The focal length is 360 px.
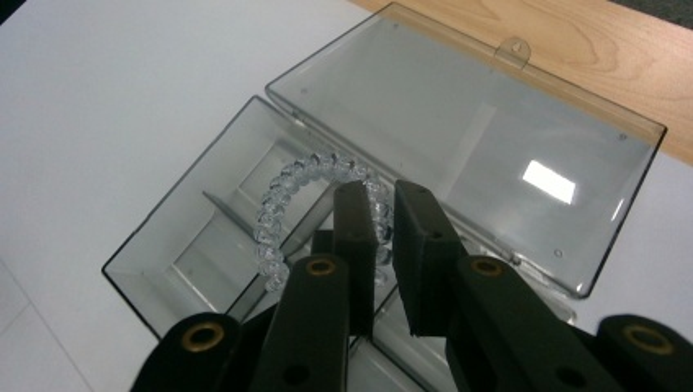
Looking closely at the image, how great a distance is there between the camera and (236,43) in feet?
0.869

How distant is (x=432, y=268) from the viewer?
7.7 centimetres

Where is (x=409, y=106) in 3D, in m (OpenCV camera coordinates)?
(0.040, -0.056, 0.220)

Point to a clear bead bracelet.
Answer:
[286, 204]

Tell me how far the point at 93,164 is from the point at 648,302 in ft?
1.136

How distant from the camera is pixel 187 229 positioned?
213 millimetres

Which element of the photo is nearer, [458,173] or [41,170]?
[458,173]

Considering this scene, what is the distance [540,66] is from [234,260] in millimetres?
231

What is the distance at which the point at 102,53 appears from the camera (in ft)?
0.941

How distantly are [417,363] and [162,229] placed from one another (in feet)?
0.502

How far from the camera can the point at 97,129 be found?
0.870 ft

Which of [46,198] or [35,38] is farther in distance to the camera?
[35,38]

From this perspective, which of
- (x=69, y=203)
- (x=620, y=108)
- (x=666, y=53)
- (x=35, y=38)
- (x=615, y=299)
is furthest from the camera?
(x=35, y=38)

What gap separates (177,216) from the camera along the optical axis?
199 millimetres

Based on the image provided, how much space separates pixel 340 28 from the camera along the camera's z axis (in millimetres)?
251

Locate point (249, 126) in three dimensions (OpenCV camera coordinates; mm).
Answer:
(-55, -40, 203)

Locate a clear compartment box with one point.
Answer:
(188, 245)

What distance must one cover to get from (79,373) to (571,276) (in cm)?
28.3

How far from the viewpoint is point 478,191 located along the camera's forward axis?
0.645ft
